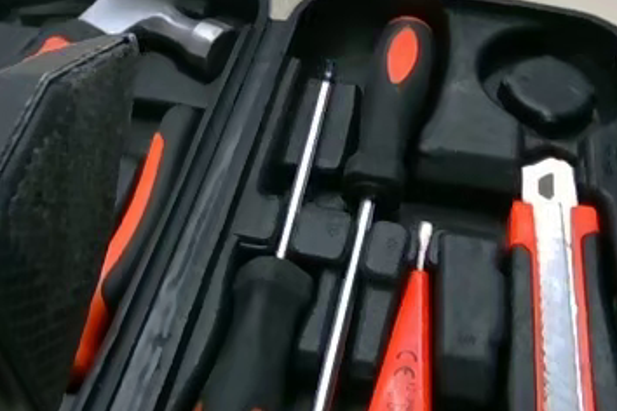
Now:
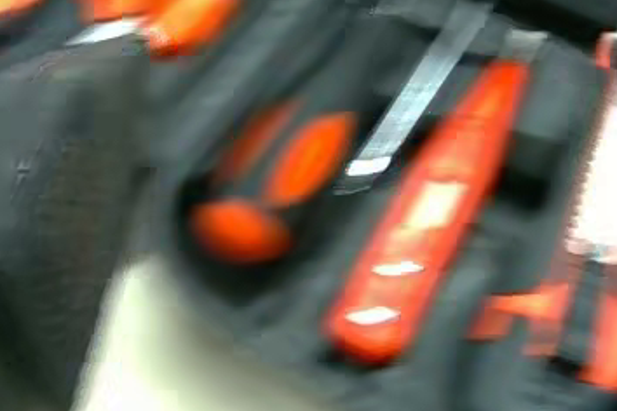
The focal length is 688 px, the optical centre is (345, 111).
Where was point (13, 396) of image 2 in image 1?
on the gripper
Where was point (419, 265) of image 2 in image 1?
out of view
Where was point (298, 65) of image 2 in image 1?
[197, 357]
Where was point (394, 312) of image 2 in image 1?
out of view
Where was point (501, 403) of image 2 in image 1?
out of view
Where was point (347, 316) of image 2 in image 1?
out of view
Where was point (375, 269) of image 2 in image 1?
out of view
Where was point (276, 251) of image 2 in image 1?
out of view
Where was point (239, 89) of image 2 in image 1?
out of view
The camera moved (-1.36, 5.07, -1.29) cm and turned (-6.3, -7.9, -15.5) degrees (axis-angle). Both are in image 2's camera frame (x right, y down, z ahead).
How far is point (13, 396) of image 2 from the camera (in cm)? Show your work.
In image 1: it moves with the camera, so can't triangulate
Depth: about 6.3 cm
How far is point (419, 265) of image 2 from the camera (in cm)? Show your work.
In image 1: out of view, so can't triangulate
Depth: about 18.5 cm
